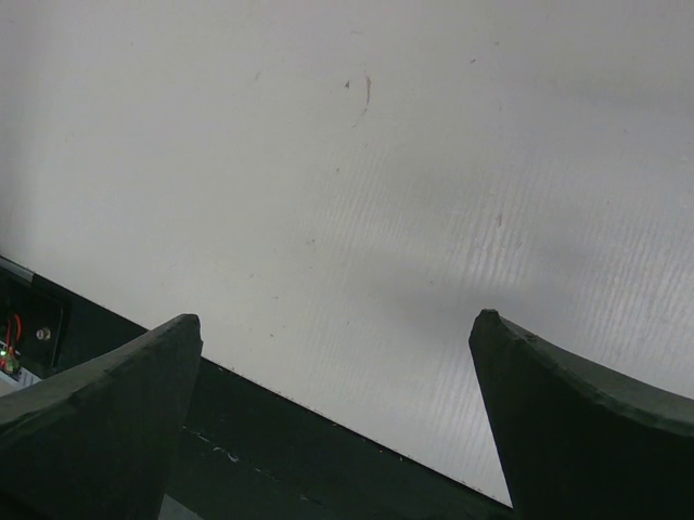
point <393, 248> camera depth = 32 centimeters.
point <658, 132> camera depth = 26 centimeters.
measured depth of point <66, 451> = 7 centimeters.
